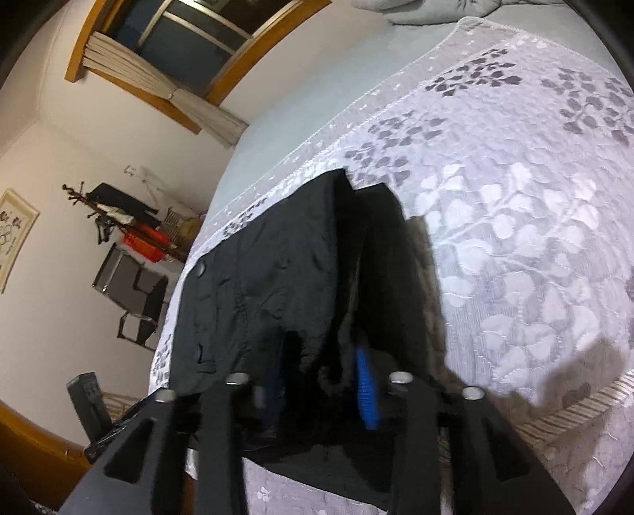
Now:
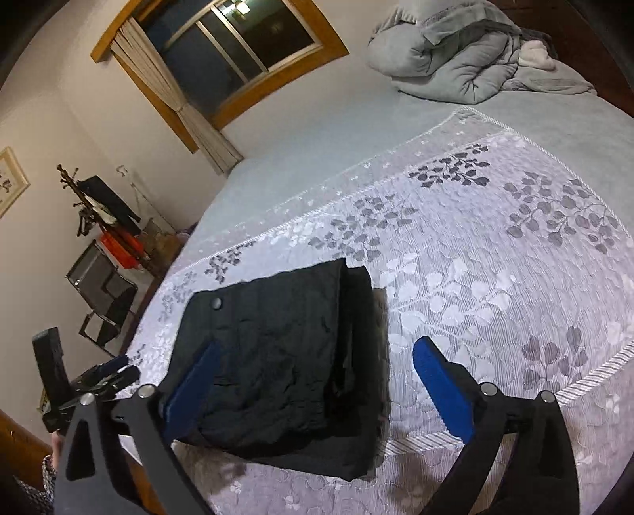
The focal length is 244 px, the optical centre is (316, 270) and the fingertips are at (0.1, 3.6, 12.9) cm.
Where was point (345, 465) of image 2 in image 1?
[380, 491]
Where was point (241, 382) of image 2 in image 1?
[221, 366]
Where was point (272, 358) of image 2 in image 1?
[253, 325]
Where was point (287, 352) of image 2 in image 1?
[270, 312]
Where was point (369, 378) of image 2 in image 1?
[407, 344]
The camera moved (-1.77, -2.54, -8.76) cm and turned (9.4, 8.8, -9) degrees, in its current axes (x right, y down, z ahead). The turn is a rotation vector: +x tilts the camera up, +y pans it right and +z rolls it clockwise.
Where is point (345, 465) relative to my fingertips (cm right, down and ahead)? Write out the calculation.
In image 1: (380, 491)
Lens distortion: too large to triangulate
Depth ≈ 16.3 cm
Right of the camera ≈ 2.6 cm
Down from the camera ≈ 17.2 cm
Offset = (right, down, depth) − fingertips = (2.6, 17.2, 16.3) − (0.1, 3.6, 12.9) = (2.5, 13.6, 3.4) cm
Would closing now pinch that exact spot? no
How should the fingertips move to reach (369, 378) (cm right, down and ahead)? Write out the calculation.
In image 1: (407, 344)
Lens distortion: too large to triangulate
Depth ≈ 22.2 cm
Right of the camera ≈ 5.2 cm
Down from the camera ≈ 10.7 cm
Offset = (right, down, depth) − fingertips = (5.2, 10.7, 22.2) − (0.1, 3.6, 12.9) = (5.1, 7.1, 9.3) cm
Would closing now pinch that exact spot? no
